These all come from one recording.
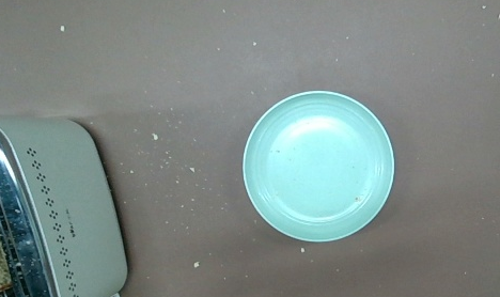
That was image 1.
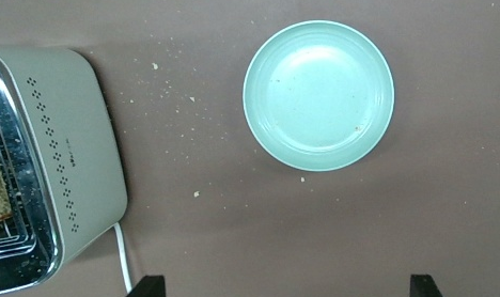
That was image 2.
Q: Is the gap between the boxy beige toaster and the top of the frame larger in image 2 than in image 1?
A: no
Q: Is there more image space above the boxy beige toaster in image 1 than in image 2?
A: yes
